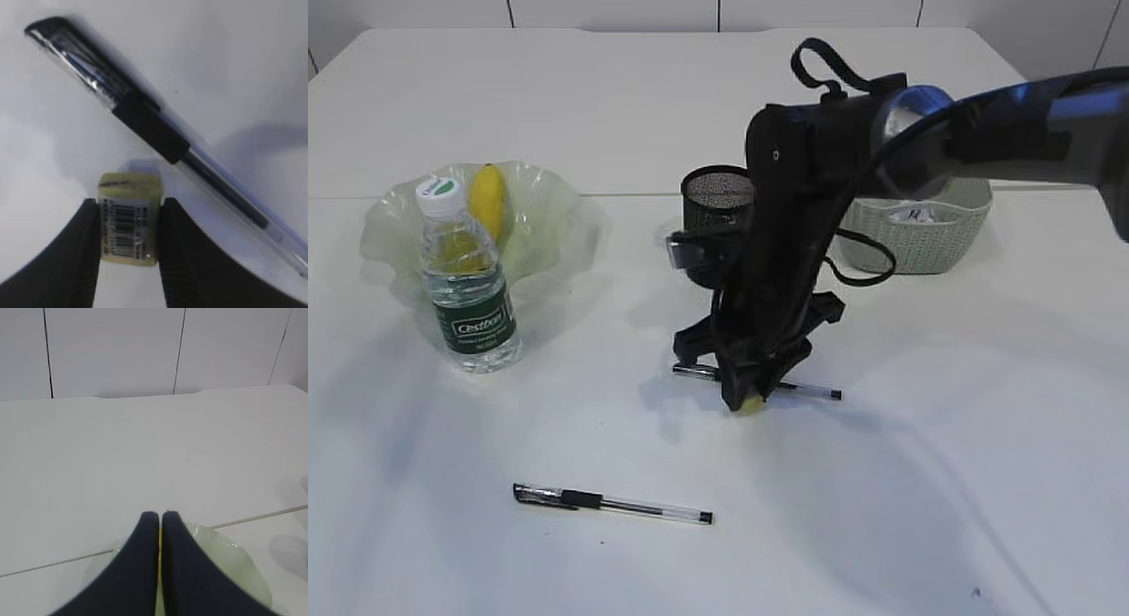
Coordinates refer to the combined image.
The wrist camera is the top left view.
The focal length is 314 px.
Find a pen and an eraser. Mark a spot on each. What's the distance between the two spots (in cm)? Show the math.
Pen: at (181, 155), depth ≈ 11.5 cm
Eraser: at (128, 226), depth ≈ 10.7 cm
Gap in the image plane ≈ 3.1 cm
Depth gap = 11.5 - 10.7 = 0.8 cm
Total distance = √(gap in the image plane² + depth gap²) = √(3.1² + 0.8²) = 3.2 cm
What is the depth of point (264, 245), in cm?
13.1
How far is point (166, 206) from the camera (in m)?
0.11
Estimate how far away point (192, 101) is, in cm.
11.5
